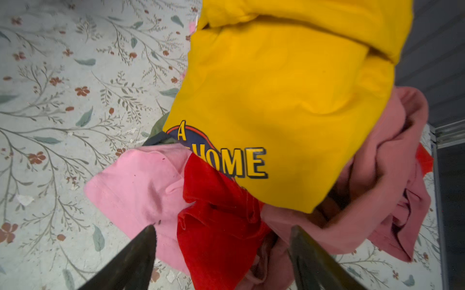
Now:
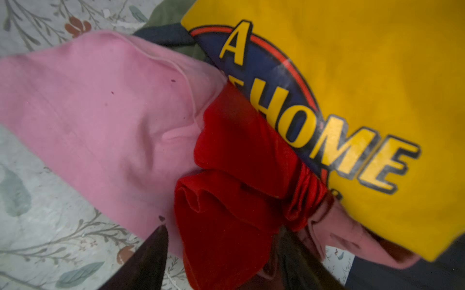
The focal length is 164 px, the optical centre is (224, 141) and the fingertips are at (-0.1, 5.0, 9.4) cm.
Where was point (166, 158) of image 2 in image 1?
[169, 203]
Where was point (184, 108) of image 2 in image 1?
[172, 171]
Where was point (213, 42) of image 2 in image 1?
[174, 134]
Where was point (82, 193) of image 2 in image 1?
[126, 234]
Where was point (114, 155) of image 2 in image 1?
[139, 207]
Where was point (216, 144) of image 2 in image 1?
[189, 185]
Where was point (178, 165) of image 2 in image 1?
[178, 206]
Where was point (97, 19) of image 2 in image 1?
[127, 145]
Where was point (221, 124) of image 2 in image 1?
[191, 172]
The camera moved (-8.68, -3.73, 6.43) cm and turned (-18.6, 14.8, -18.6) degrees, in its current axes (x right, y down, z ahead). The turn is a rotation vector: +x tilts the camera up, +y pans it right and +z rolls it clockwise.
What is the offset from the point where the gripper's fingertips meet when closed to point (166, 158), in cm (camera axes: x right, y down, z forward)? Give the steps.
Same point in image 1: (169, 203)
Lens distortion: small
Without the rotation = (169, 203) rotated by (18.6, -14.8, 18.6) degrees = (111, 123)
Disparity in x = 111 − 166 = -55 px
Pixels from centre = 111 − 224 = -113 px
Depth = (focal length × move right − pixels from centre × move ahead) ÷ disparity = (164 × (-8.68) − (-113) × 6.43) ÷ (-55) = (-1423.52 − (-726.59)) ÷ (-55) = -696.93 ÷ (-55) = 12.7 cm
Right of the camera = (x − centre x) × depth ÷ focal length = (166 − 224) × 12.7 ÷ 164 = -4.5 cm
Down from the camera = (y − centre y) × depth ÷ focal length = (158 − 141) × 12.7 ÷ 164 = 1.3 cm
Offset = (right, down, depth) − fingertips = (-4.5, 1.3, 12.7) − (-0.1, 5.0, 9.4) = (-4.4, -3.7, 3.3) cm
Would closing now pinch that exact spot? no
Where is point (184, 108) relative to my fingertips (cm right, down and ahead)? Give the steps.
Same point in image 1: (172, 171)
Lens distortion: small
Without the rotation = (172, 171) rotated by (18.6, -14.8, 18.6) degrees = (120, 90)
Disparity in x = 120 − 184 = -64 px
Pixels from centre = 120 − 224 = -104 px
Depth = (focal length × move right − pixels from centre × move ahead) ÷ disparity = (164 × (-8.68) − (-104) × 6.43) ÷ (-64) = (-1423.52 − (-668.72)) ÷ (-64) = -754.8 ÷ (-64) = 11.8 cm
Right of the camera ≈ -2.8 cm
Down from the camera ≈ -2.2 cm
Offset = (right, down, depth) − fingertips = (-2.8, -2.2, 11.8) − (-0.1, 5.0, 9.4) = (-2.7, -7.2, 2.4) cm
Would closing now pinch that exact spot? no
